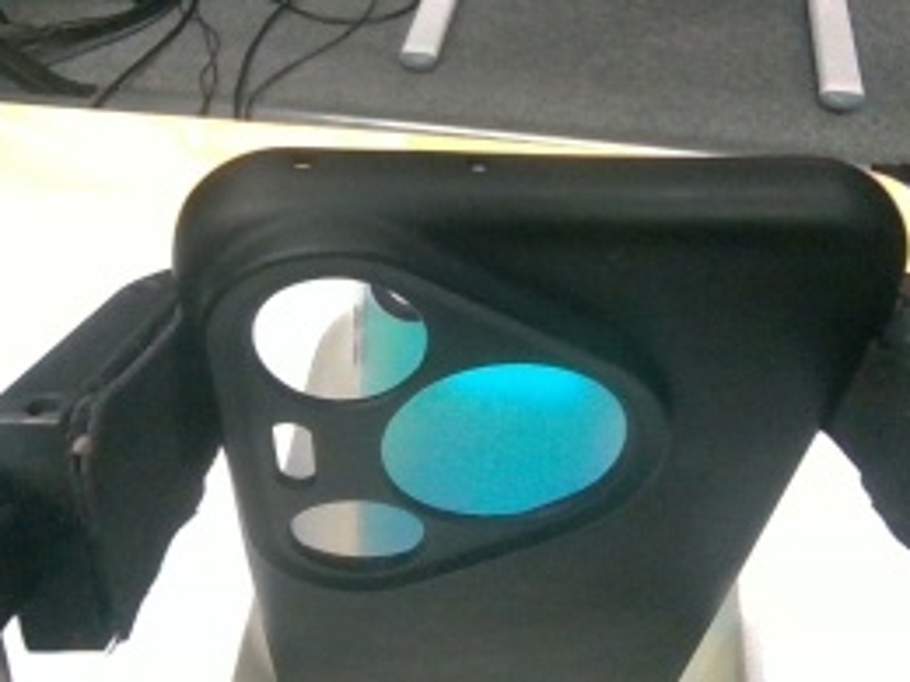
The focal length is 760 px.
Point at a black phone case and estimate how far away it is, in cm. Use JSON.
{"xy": [530, 424], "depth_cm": 8.6}
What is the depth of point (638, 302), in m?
0.08
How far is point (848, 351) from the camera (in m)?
0.08
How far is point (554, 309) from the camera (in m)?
0.08
